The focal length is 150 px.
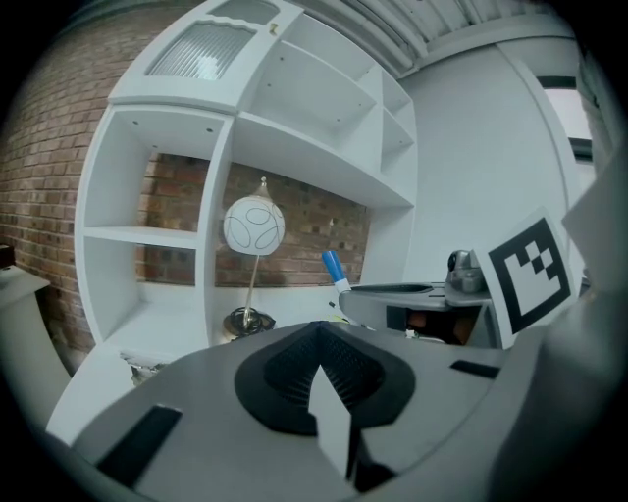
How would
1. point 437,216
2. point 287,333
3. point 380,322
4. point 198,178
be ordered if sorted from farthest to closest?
point 437,216
point 198,178
point 380,322
point 287,333

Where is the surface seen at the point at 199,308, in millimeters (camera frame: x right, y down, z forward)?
(-220, 115, 227)

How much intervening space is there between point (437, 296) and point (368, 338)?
6.4 centimetres

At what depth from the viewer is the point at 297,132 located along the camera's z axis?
276mm

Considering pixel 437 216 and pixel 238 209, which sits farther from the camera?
pixel 437 216

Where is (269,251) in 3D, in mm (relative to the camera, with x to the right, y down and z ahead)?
(-98, 8, 303)

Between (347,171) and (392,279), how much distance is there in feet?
1.70

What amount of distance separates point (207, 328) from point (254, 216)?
25.5cm

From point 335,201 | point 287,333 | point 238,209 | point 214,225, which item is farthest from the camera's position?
point 335,201

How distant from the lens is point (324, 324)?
10.0cm

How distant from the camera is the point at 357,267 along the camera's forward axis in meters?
0.86

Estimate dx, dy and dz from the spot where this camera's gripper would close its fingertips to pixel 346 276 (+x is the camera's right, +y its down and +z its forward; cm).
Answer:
(16.9, 11.0, 71.9)

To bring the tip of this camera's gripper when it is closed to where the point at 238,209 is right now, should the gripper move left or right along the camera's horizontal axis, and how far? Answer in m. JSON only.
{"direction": "left", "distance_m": 0.153}

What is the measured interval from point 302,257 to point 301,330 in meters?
0.58

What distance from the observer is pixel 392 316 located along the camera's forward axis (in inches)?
4.00

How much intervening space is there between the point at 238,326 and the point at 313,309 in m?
0.33

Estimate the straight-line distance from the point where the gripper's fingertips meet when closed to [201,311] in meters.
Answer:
0.26

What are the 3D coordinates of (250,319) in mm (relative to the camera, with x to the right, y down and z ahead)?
(-184, 202, 375)

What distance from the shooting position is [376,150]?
41.9cm

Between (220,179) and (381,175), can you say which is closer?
(220,179)

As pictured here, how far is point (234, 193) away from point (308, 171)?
284mm

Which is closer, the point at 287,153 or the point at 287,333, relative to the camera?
the point at 287,333

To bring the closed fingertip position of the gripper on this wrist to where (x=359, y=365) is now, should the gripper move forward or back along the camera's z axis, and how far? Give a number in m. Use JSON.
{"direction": "back", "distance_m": 0.045}

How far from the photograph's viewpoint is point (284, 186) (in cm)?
57.9

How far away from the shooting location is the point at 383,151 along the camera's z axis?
0.67m

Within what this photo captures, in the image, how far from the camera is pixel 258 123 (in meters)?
0.23

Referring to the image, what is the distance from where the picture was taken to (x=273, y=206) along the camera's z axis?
0.29 m
